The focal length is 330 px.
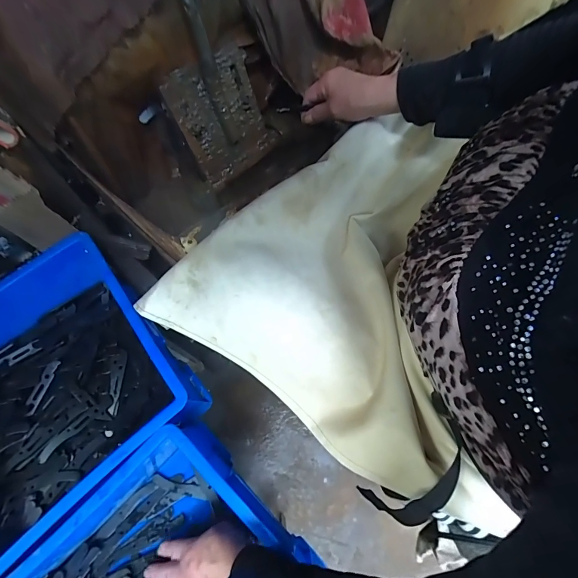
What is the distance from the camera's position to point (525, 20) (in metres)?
1.05

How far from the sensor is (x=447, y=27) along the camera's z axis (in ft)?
4.03

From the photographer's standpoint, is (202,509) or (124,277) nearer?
(202,509)

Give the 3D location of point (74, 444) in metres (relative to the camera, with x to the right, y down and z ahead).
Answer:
(-0.318, 0.230, 0.495)

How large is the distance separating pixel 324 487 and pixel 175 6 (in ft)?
3.93

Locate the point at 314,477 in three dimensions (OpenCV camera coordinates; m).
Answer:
(0.082, 0.604, 1.072)

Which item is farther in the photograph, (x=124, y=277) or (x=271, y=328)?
(x=124, y=277)

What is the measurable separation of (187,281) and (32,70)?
27.9cm

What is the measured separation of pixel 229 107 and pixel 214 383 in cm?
83.1

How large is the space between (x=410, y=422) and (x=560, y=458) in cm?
18.5

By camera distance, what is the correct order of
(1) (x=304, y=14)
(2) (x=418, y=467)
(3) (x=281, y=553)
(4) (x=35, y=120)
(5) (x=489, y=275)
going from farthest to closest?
(1) (x=304, y=14)
(4) (x=35, y=120)
(3) (x=281, y=553)
(2) (x=418, y=467)
(5) (x=489, y=275)

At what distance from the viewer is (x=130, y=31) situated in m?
0.39

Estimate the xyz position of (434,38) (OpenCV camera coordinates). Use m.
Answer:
(0.567, -0.978, 1.305)

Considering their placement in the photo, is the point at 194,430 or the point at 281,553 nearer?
the point at 281,553

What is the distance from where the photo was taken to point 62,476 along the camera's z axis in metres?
0.47

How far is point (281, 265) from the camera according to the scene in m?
0.41

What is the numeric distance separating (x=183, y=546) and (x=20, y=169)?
1.718ft

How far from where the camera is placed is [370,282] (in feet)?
1.31

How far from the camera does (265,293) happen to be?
376mm

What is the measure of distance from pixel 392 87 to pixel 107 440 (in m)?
0.62

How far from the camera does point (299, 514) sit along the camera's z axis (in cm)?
101.3

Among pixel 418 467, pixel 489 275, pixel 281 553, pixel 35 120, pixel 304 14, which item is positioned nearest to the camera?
pixel 489 275

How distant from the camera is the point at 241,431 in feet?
3.60
